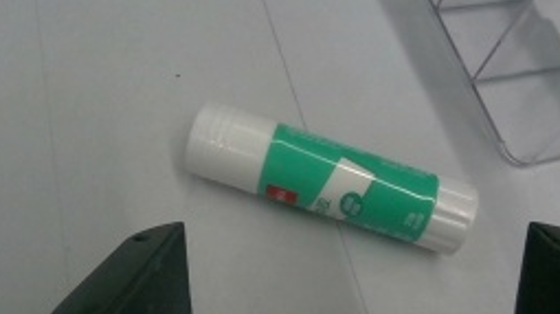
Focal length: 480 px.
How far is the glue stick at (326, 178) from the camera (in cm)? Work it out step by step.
Physical size ≈ 9.4 cm
Endpoints: (192, 134), (467, 224)
Size in the image = √((467 − 192)² + (224 − 134)²) = 289 px
Distance from the camera = focal length × physical size / size in the image = 480 × 9.4 / 289 = 15.6 cm
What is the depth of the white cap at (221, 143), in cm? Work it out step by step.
Physical size ≈ 2.6 cm
Endpoints: (190, 134), (265, 157)
Size in the image = √((265 − 190)² + (157 − 134)²) = 78 px
Distance from the camera = focal length × physical size / size in the image = 480 × 2.6 / 78 = 16.0 cm
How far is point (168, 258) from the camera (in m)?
0.086
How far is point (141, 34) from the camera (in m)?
0.191
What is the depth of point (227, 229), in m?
0.166
